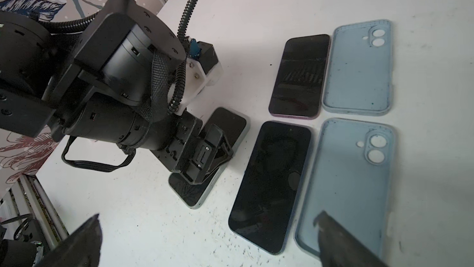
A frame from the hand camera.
Q1. How broad is the bare black phone @ (300, 79)?
A1. 7.0 centimeters

Q2. What distance separates the bare black phone @ (300, 79) from the camera?
A2. 33.5 centimeters

Q3. dist the light blue phone case @ (357, 84) to the bare black phone @ (300, 79)?
A3. 7.4 centimeters

